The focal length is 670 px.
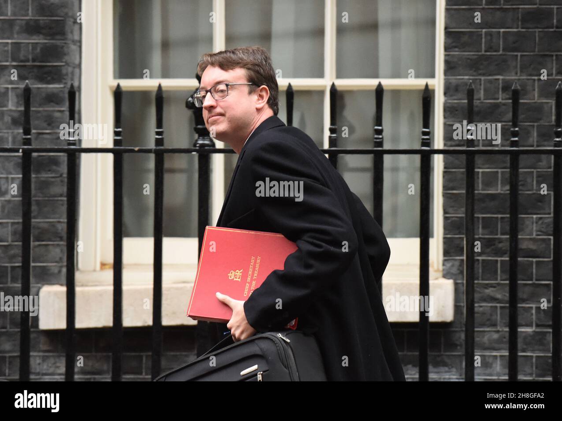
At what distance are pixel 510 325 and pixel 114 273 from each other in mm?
1967

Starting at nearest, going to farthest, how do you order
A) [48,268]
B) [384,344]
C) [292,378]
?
[292,378] → [384,344] → [48,268]

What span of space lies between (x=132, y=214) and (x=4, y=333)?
1.13 m

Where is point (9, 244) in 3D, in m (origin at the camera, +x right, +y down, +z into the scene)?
(-1.75, 0.22, 4.32)

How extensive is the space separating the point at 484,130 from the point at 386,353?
2.41 meters

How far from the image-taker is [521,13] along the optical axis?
4422 millimetres

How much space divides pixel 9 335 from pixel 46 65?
177 centimetres

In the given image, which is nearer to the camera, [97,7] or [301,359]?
[301,359]

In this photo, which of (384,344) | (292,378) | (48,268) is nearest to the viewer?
(292,378)

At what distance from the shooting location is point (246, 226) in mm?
2248

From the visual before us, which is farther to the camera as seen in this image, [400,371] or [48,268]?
[48,268]

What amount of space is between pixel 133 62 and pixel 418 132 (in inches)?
80.4

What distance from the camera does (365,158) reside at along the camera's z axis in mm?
4626

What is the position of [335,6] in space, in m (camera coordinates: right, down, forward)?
(0.38, -1.40, 4.62)

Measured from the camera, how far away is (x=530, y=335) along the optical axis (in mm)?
4383

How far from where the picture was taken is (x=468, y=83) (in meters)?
4.43

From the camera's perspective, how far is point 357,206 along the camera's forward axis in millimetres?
2438

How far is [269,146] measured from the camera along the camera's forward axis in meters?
2.15

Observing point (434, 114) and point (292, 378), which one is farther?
point (434, 114)

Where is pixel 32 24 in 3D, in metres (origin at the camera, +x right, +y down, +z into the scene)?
(-1.62, -1.21, 4.37)

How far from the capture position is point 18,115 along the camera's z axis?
14.3ft

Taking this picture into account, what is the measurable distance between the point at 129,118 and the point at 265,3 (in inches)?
48.9

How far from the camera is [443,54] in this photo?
444cm
